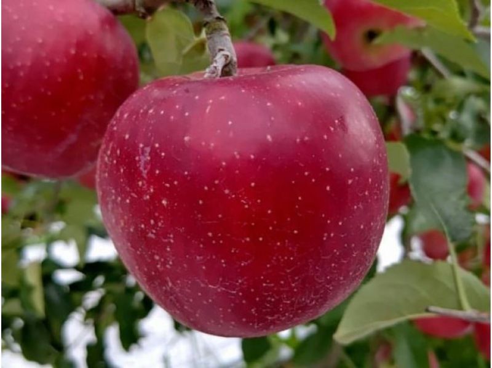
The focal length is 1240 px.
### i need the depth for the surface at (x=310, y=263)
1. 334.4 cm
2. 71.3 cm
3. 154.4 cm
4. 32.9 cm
4. 32.9 cm

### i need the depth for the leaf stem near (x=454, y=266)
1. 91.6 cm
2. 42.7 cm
2. 42.7 cm

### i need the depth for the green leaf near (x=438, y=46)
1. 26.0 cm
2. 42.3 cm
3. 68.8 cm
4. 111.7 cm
2. 42.3 cm

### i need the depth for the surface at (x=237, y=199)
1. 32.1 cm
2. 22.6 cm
1. 32.1 cm

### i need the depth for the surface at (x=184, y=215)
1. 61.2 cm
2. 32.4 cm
2. 32.4 cm

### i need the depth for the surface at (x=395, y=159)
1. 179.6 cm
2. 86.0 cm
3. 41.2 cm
3. 41.2 cm

